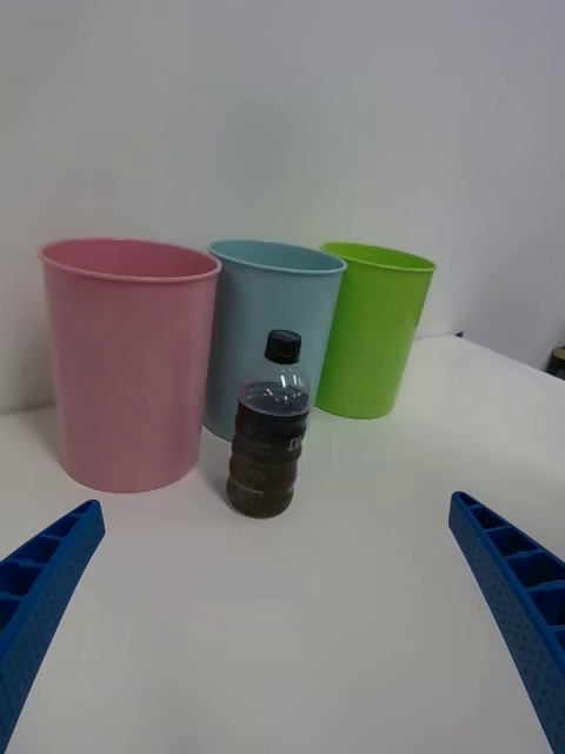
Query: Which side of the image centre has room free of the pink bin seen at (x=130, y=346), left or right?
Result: right
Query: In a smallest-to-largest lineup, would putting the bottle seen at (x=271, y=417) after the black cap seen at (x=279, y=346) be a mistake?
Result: no
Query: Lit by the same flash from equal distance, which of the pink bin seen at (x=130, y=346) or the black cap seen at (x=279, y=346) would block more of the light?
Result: the pink bin
